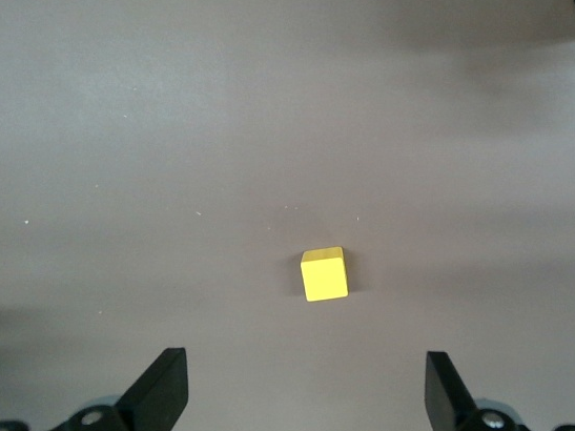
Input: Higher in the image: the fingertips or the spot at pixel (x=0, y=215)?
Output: the spot at pixel (x=0, y=215)
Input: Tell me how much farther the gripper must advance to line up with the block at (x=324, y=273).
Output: around 30.8 cm
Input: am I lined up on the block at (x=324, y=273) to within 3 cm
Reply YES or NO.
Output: NO
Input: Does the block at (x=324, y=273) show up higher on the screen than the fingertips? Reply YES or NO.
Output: YES
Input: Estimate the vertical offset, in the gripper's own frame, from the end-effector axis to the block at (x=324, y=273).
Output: down by 4.7 cm
